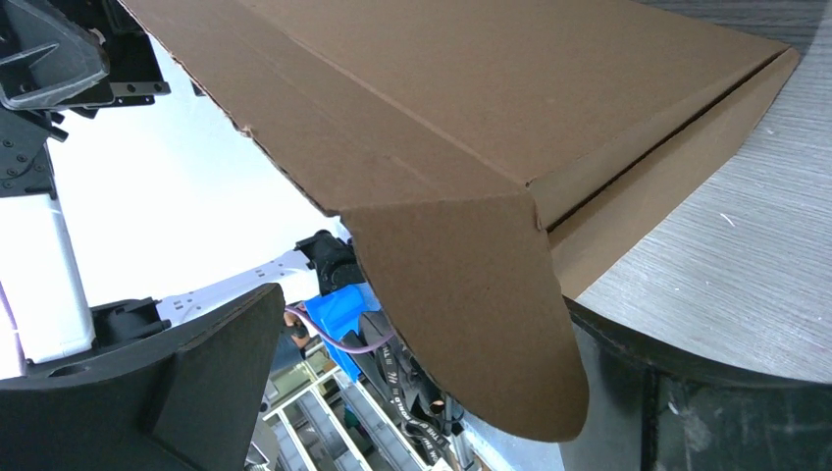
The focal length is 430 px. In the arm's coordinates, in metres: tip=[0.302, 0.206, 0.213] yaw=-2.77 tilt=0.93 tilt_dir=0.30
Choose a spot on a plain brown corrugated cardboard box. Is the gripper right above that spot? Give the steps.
Plain brown corrugated cardboard box: at (451, 115)
Going straight down, the gripper lands at: (695, 113)
Offset right in the image ≈ -0.017 m
Offset up in the image ≈ 0.050 m
Image right, in the arm's axes = (cos(yaw), sin(yaw)) = (cos(-2.77), sin(-2.77)) = (-0.932, -0.363)
Image up, in the arm's axes = (-sin(yaw), cos(yaw)) = (0.363, -0.932)
Move = offset right * image right + offset up * image up = -0.017 * (-0.932, -0.363) + 0.050 * (0.363, -0.932) = (0.034, -0.040) m
Goal = tip + move = (0.302, 0.206) + (0.034, -0.040) = (0.336, 0.166) m
Distance to move = sqrt(0.034^2 + (-0.040)^2) = 0.052 m
Lined up (within 0.02 m)? 0.052 >= 0.02, so no
